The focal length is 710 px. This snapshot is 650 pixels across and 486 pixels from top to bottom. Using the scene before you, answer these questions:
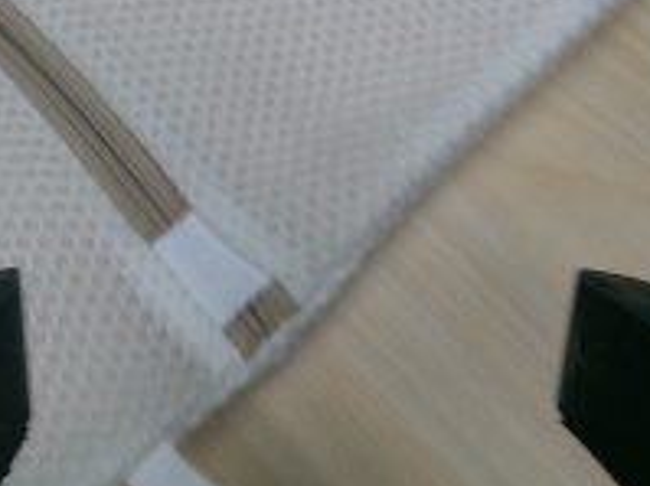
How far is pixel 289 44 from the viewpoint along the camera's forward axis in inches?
6.72

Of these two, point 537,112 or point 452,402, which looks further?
point 537,112

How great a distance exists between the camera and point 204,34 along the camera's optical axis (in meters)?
0.169

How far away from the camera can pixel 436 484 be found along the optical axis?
0.144 m

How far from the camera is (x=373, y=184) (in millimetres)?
161

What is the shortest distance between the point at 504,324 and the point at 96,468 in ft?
0.297

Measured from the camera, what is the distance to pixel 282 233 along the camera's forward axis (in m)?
0.155

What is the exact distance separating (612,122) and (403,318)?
0.071 metres

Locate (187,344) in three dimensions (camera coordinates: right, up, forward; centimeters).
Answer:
(-2.9, -2.1, 14.6)

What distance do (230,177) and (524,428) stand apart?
8.1cm

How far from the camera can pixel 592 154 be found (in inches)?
6.87

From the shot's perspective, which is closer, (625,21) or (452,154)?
(452,154)

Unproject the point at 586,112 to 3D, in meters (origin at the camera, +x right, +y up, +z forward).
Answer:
(0.061, 0.031, 0.178)

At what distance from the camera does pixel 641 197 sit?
0.172 meters

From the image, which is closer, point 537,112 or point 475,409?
point 475,409

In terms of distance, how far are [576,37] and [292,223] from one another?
3.22 inches

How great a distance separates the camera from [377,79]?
170 millimetres

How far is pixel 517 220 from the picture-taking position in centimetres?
16.6

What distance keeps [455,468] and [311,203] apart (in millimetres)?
62

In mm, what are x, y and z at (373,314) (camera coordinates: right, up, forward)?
(10, -15, 155)

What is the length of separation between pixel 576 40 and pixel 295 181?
76mm
